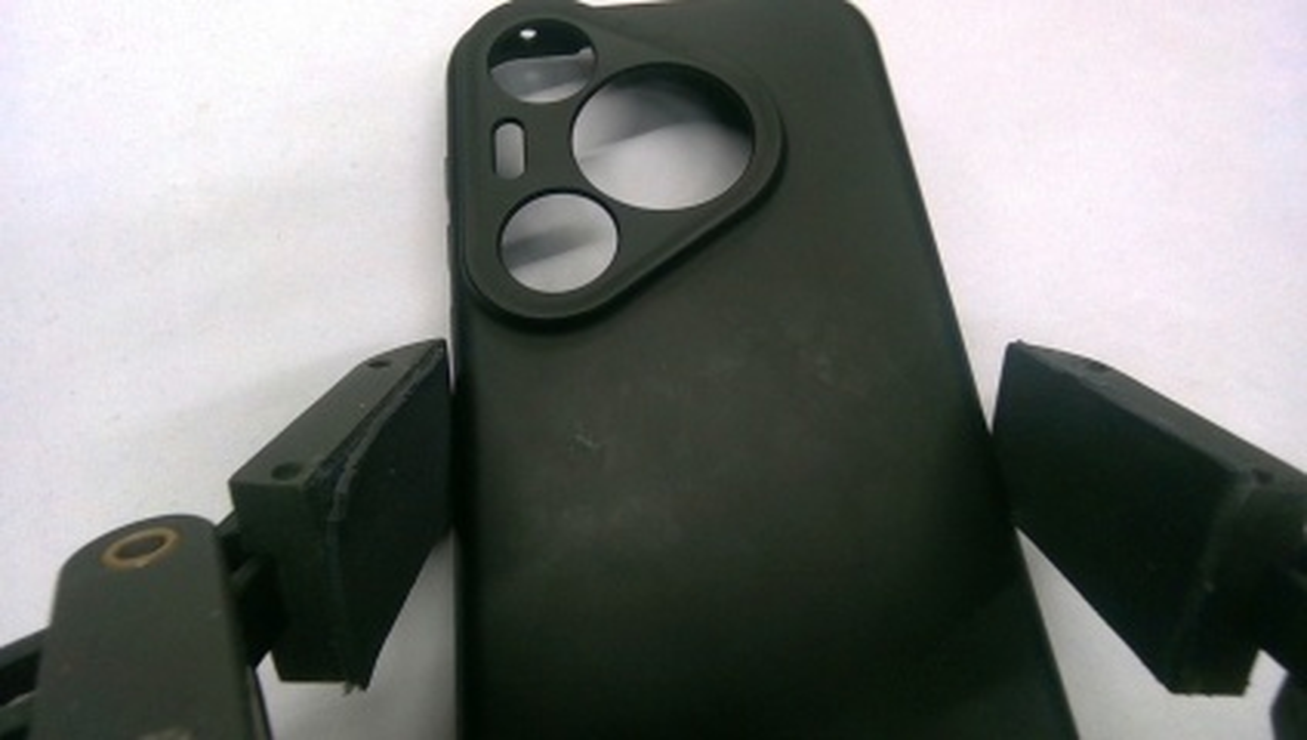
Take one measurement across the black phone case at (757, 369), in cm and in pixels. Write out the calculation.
Real span ~ 6.8 cm
Endpoints: (459, 376), (967, 365)
Span in pixels = sqrt((967 - 459)**2 + (376 - 365)**2) = 508 px
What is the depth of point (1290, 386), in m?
0.110
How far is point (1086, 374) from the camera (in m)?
0.077
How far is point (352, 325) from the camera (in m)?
0.109
